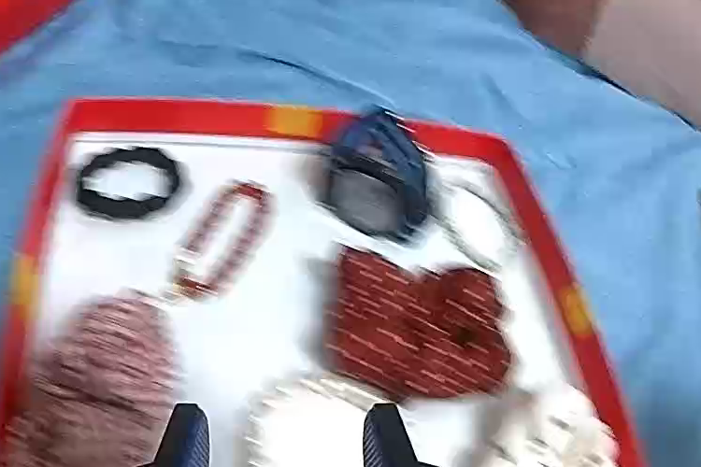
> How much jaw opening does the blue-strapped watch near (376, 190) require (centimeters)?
6.2 cm wide.
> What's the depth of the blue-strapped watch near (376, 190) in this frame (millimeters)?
It's about 276 mm away.
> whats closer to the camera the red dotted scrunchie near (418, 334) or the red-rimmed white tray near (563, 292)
The red dotted scrunchie is closer.
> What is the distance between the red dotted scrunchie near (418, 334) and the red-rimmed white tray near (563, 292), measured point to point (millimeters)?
Just about 110 mm.
